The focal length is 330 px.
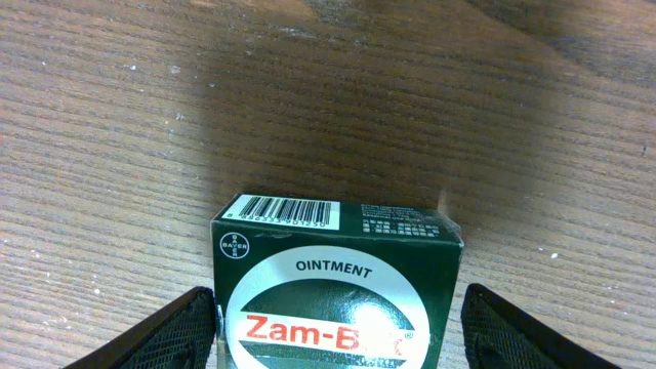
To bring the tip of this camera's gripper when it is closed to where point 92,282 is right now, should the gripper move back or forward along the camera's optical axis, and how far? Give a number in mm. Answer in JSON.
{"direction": "forward", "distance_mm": 24}

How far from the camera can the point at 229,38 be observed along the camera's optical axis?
0.094m

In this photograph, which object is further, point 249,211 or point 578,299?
point 578,299

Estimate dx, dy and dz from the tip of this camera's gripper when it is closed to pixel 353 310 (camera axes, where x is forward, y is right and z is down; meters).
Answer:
(-0.010, 0.007, -0.002)

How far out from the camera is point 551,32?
0.090 m

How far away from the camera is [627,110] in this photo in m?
0.094

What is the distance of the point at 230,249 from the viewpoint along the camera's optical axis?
0.083 m

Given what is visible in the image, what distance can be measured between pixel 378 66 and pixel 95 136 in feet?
0.297

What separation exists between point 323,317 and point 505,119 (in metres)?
0.076

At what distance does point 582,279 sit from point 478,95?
7.2 centimetres

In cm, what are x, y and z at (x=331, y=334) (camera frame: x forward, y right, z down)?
(8.8, 0.0, 3.9)

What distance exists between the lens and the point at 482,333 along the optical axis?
3.27 inches

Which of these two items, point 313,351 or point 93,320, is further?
point 93,320

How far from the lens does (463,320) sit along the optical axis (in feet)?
0.313

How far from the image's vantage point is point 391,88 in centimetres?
9.6

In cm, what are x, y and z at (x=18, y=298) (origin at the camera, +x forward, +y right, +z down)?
(12.3, -11.6, 4.2)

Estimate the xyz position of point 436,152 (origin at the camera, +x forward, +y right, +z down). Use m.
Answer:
(0.101, 0.032, -0.010)

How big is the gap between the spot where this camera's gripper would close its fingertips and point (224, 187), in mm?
48

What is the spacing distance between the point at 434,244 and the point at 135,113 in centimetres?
9.5

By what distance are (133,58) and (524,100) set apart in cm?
11.4

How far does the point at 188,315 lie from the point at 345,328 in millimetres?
39

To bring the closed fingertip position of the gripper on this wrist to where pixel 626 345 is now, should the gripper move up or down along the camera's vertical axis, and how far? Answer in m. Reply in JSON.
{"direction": "down", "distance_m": 0.023}

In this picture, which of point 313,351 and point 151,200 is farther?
point 151,200

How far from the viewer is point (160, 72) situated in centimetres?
9.8

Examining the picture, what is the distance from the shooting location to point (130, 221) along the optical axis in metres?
0.112
